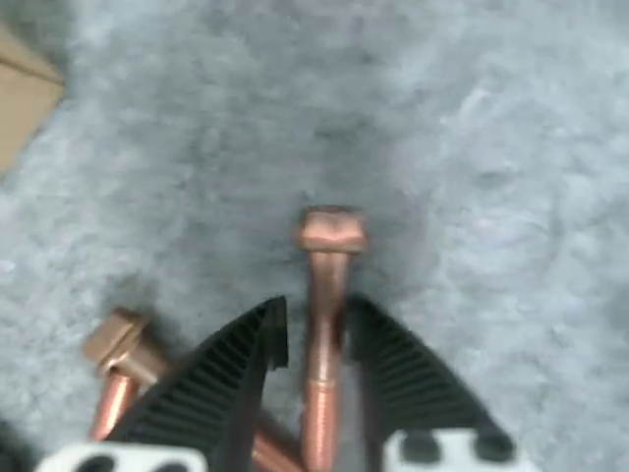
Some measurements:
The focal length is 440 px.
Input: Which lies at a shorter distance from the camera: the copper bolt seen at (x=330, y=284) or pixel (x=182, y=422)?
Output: pixel (x=182, y=422)
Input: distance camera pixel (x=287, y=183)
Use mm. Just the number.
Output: 122
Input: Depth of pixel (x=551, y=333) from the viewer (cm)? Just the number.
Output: 12.7
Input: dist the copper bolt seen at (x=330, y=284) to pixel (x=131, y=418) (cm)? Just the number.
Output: 5.2
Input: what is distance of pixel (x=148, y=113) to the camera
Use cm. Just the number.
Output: 12.0
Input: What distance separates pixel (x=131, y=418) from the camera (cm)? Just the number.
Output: 8.4
